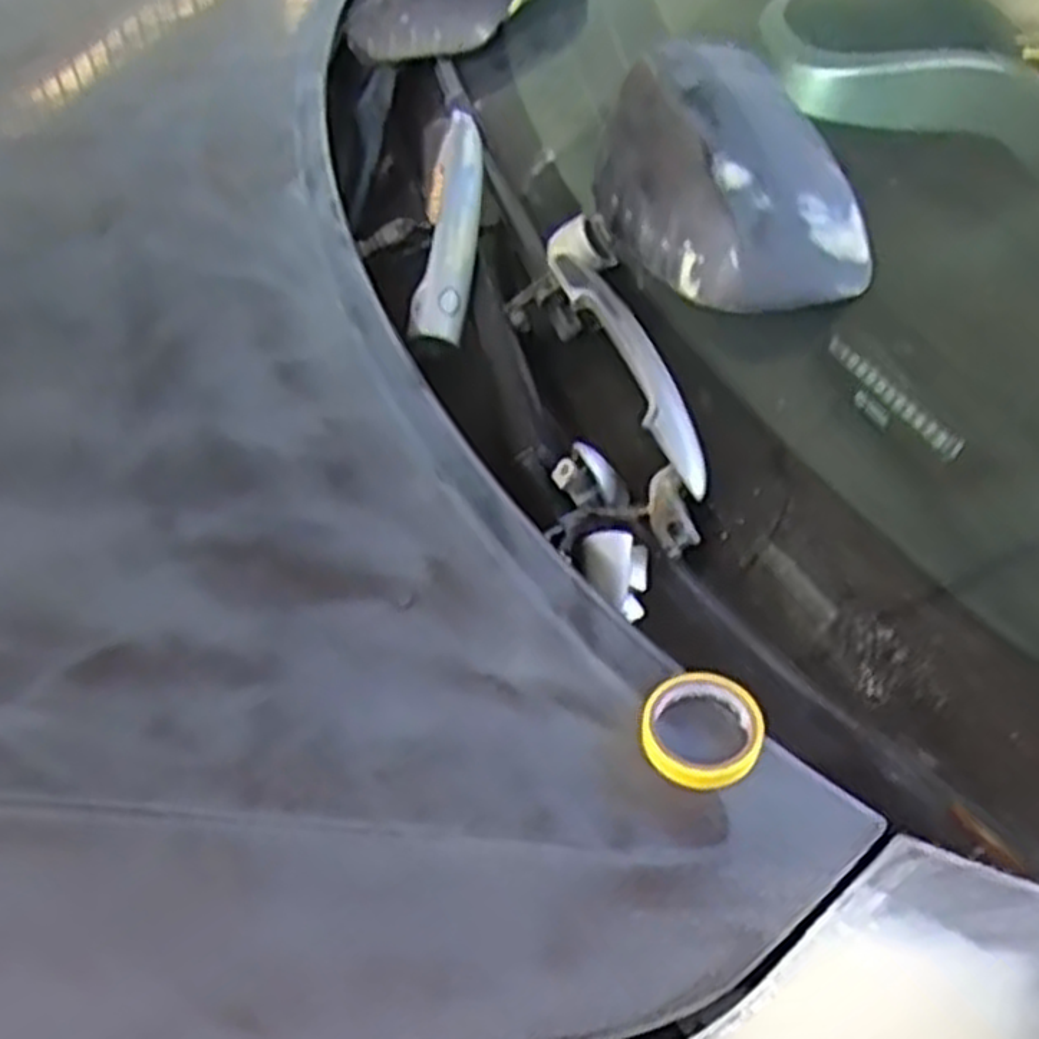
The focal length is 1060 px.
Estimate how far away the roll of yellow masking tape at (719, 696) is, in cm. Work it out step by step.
Endpoints: (638, 731), (765, 731)
Real span ≈ 5.0 cm
Span in the image = 765 - 638 = 127 px
Distance from the camera = focal length * real span / span in the image = 1060 * 5.0 / 127 = 41.7 cm
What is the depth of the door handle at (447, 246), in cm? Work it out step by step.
Endpoints: (472, 116), (430, 342)
Real span ≈ 15.1 cm
Span in the image = sqrt((472 - 430)^2 + (342 - 116)^2) = 230 px
Distance from the camera = focal length * real span / span in the image = 1060 * 15.1 / 230 = 69.6 cm
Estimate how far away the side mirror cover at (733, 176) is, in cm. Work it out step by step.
Endpoints: (592, 188), (852, 188)
Real span ≈ 15.4 cm
Span in the image = 852 - 592 = 260 px
Distance from the camera = focal length * real span / span in the image = 1060 * 15.4 / 260 = 62.8 cm
